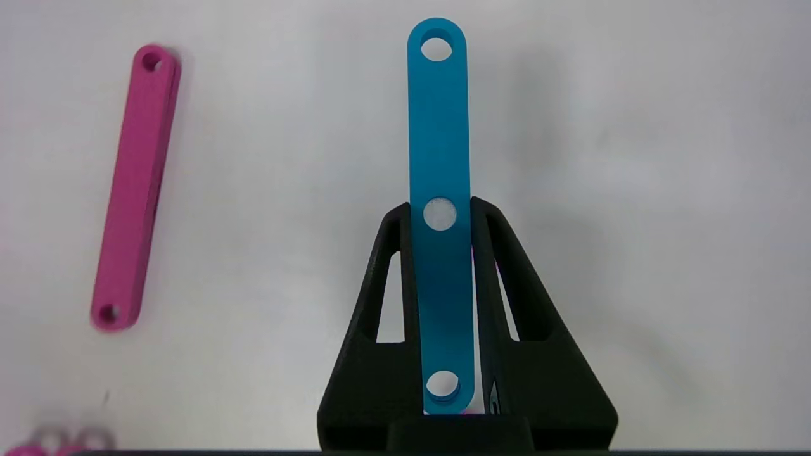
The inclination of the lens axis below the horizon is 84 deg.
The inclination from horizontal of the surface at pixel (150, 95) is 2 deg.
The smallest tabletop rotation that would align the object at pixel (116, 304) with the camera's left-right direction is 82 deg.
